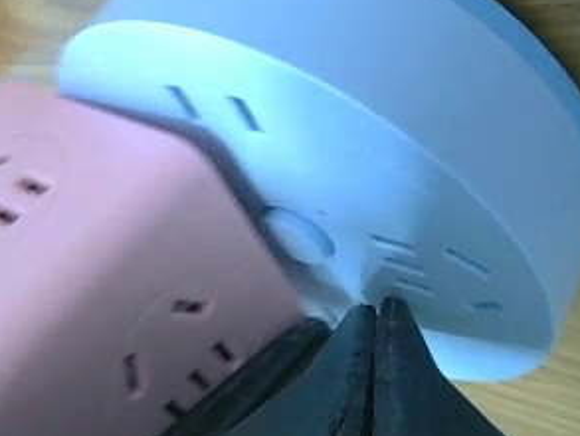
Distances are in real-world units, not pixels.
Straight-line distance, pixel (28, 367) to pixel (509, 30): 85 mm.
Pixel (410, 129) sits 103 mm from the camera.
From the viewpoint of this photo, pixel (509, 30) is 106 mm away.
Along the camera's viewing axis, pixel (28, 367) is 121 mm out.
